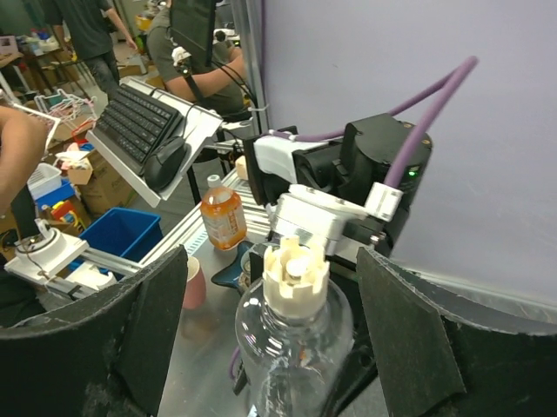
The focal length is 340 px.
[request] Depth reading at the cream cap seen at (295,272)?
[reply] 15.2 centimeters
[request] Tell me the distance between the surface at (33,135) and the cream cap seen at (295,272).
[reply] 87.6 centimeters
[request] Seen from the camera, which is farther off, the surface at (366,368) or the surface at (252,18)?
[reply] The surface at (252,18)
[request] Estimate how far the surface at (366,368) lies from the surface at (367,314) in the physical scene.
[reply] 11.1 centimeters
